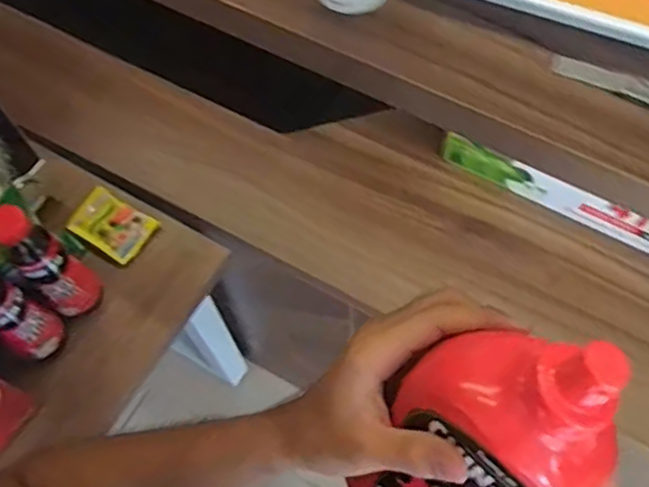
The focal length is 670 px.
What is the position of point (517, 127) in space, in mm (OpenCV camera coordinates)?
(126, -76, 436)

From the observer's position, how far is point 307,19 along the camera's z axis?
1.468 feet

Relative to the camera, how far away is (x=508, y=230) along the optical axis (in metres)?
0.868

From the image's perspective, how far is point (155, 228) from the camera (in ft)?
2.751

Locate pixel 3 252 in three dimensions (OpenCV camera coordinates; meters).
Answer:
(-0.323, 0.009, 0.694)

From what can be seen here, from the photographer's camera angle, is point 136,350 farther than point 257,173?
No

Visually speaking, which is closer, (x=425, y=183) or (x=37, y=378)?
(x=37, y=378)

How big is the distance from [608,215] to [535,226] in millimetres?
91

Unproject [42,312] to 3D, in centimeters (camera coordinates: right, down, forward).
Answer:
(-29.7, 7.3, 72.7)

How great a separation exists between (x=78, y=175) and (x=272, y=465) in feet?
1.907

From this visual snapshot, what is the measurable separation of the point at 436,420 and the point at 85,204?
0.669 m

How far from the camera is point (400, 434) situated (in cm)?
32.5

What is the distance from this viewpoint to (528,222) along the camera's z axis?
861 mm

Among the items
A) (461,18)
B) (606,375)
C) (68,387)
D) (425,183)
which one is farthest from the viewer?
(425,183)

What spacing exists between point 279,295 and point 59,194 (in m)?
0.395

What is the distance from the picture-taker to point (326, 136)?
3.036 feet

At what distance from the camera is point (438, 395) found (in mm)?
319

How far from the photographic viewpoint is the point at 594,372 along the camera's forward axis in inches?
10.21

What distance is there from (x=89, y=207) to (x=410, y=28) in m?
0.561

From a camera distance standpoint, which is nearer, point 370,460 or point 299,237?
point 370,460

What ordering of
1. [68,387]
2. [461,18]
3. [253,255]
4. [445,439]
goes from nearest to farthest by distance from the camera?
[445,439] < [461,18] < [68,387] < [253,255]

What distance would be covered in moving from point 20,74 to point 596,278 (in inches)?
34.57

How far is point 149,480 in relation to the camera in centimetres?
41.9
